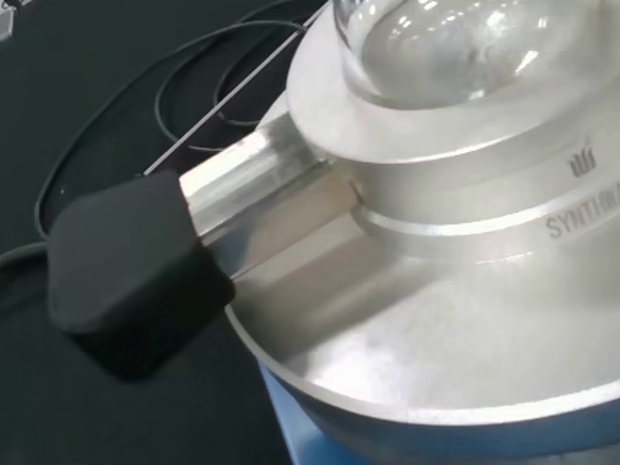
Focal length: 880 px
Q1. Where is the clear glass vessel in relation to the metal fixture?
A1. The glass vessel is sitting in the top of the metal fixture.

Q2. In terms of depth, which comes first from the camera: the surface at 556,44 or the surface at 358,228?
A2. The surface at 556,44

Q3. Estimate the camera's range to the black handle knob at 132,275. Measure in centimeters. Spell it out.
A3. Sixteen centimetres

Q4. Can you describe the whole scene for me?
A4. A shiny round metal fixture fills the right side of the view, with a clear glass vessel at its top and a black-tipped metal arm sticking out to the left. Something blue is visible beneath it. The background is a dark surface with thin cables curving across it.

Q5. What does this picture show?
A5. It shows a close-up of a round silvery metal piece of equipment with a black-ended handle on its side and clear glassware in its top.

